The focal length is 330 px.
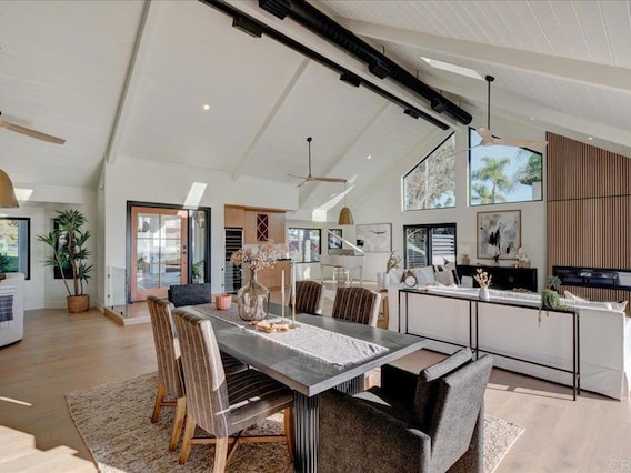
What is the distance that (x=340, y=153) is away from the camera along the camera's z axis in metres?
8.84

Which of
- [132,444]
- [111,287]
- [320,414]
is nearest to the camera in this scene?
[320,414]

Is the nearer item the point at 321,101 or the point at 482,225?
the point at 321,101

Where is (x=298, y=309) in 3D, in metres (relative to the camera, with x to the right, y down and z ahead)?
(-0.18, 0.77, 3.53)

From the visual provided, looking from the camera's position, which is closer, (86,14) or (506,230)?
(86,14)

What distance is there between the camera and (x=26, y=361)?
408 cm

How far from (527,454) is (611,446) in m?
0.67

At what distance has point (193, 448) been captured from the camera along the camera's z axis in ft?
7.96

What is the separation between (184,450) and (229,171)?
671cm

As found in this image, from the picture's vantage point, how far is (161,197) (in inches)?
279

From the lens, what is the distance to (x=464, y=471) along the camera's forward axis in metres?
1.82

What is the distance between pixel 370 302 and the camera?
2935 mm

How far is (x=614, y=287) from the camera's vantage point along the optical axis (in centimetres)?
674

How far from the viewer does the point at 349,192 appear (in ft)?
35.5

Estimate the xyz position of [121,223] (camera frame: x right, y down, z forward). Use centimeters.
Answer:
(-382, -25, 653)

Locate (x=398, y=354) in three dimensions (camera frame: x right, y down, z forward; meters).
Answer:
(0.51, 0.74, 2.09)

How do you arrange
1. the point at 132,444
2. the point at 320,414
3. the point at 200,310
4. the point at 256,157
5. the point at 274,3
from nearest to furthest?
the point at 320,414 < the point at 132,444 < the point at 200,310 < the point at 274,3 < the point at 256,157

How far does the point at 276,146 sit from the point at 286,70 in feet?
6.35

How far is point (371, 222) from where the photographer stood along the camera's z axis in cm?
1125

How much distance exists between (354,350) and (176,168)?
6.53m

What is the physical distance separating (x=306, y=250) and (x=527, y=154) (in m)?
7.05

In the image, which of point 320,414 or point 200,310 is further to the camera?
point 200,310

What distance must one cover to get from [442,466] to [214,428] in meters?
1.20
